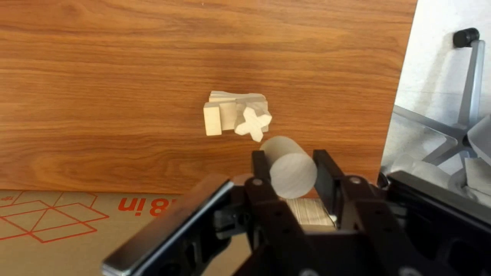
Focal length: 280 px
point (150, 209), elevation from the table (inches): 1.0
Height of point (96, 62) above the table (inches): 0.0
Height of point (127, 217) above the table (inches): 1.5
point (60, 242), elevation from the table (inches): 2.8
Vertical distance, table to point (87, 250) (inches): 3.3
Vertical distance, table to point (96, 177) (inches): 0.0
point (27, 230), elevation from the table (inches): 2.1
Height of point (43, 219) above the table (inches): 1.4
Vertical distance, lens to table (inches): 13.4
